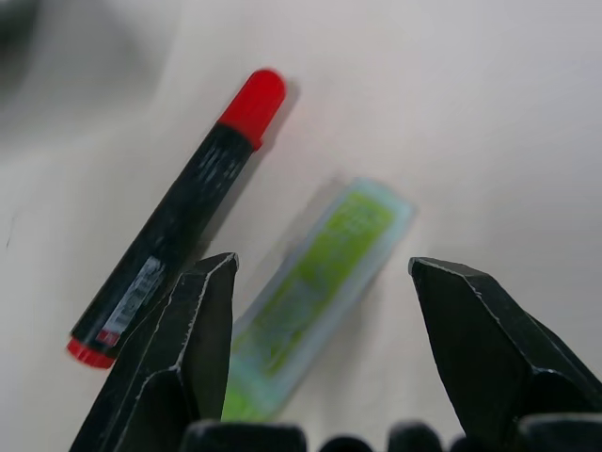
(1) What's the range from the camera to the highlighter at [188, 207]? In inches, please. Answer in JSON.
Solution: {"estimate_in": 5.2}
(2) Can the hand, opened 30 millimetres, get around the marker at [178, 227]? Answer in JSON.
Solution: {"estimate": true}
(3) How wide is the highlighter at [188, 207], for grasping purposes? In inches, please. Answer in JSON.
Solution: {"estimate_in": 0.7}
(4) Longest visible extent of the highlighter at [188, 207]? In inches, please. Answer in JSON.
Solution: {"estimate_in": 4.9}
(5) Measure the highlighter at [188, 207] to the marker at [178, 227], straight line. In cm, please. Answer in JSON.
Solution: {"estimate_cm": 0.8}
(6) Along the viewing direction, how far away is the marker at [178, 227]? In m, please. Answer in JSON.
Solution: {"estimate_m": 0.131}
